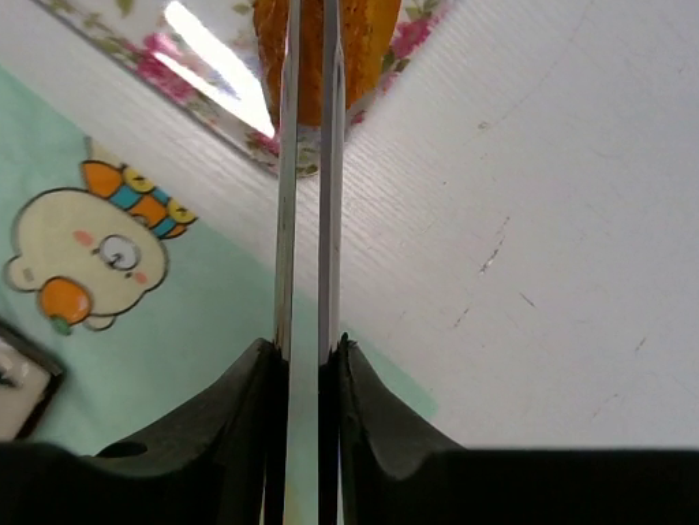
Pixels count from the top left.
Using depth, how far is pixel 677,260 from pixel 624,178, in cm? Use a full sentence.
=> The distance from pixel 677,260 to pixel 624,178 is 5.8 centimetres.
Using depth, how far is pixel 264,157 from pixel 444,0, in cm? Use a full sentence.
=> The distance from pixel 264,157 to pixel 444,0 is 11.7 centimetres.
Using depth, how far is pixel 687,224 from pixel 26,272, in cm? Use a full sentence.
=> The distance from pixel 687,224 to pixel 26,272 is 35.2 centimetres.
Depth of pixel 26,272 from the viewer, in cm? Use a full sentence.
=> Pixel 26,272 sits 25.2 centimetres from the camera.
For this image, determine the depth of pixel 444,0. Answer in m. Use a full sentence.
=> In this image, the depth of pixel 444,0 is roughly 0.269 metres.
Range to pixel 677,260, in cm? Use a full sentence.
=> Pixel 677,260 appears at a camera distance of 30.8 centimetres.
